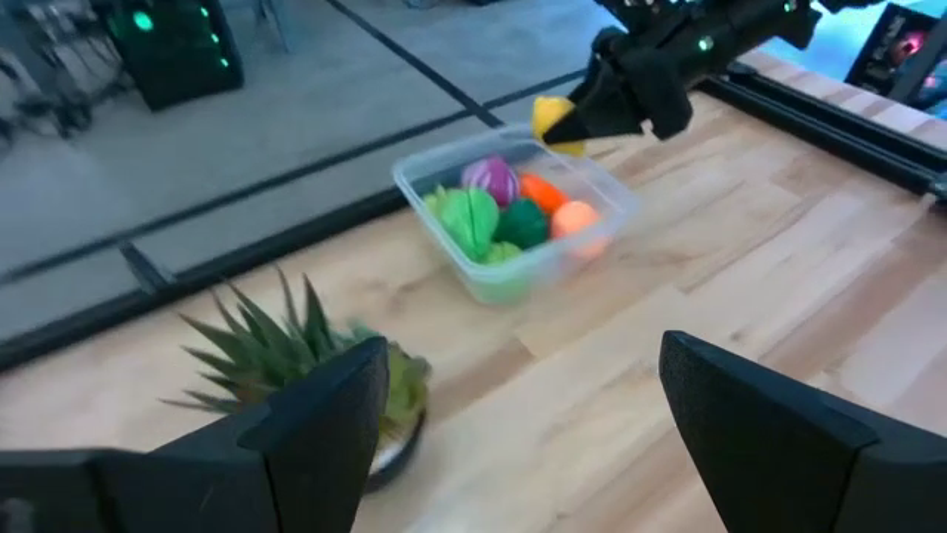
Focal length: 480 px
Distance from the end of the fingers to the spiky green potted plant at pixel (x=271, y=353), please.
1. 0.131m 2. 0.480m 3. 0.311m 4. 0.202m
4
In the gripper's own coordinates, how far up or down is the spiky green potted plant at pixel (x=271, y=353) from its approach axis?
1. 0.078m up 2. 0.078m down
2
